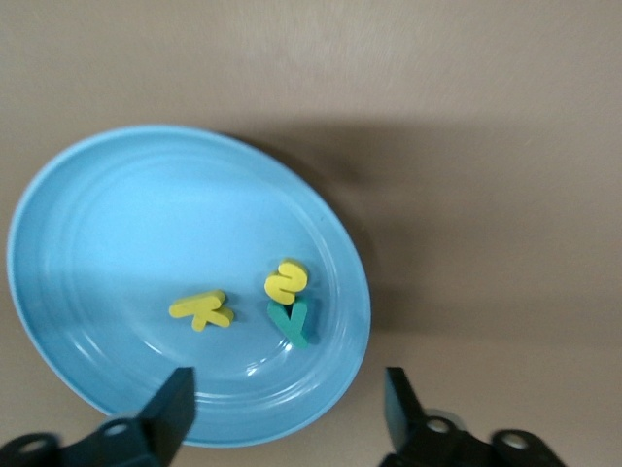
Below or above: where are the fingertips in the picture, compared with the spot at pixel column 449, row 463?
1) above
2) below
1) above
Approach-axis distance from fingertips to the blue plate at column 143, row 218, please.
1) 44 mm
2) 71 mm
1) 44 mm
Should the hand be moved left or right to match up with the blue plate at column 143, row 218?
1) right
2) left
2) left
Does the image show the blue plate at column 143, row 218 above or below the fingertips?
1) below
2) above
2) above
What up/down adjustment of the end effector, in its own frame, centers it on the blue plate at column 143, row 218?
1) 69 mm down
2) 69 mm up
2) 69 mm up
